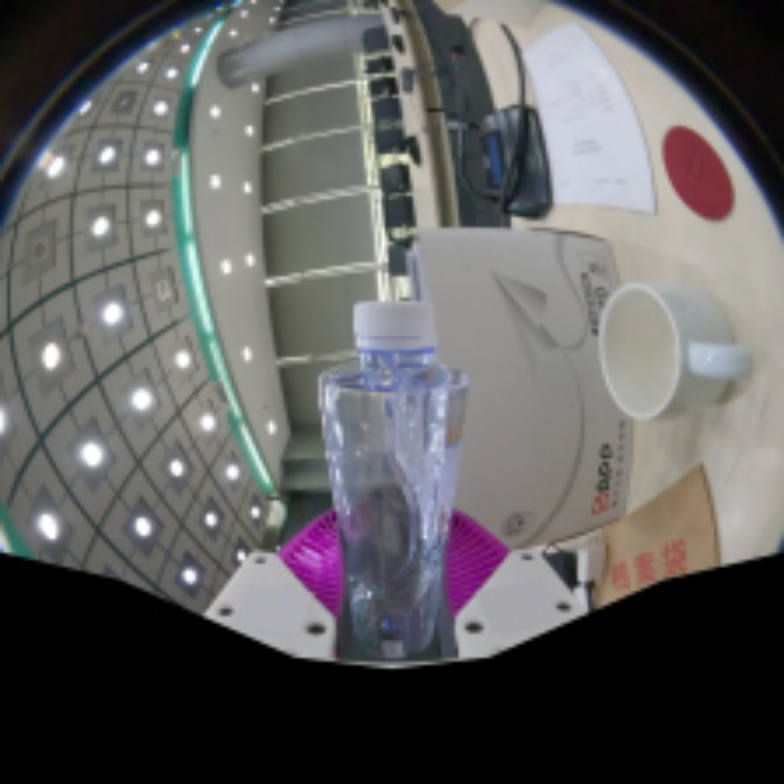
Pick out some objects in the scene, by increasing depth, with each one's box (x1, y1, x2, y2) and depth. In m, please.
white cardboard box: [410, 228, 634, 550]; 0.240 m
black power adapter: [483, 105, 553, 217]; 0.357 m

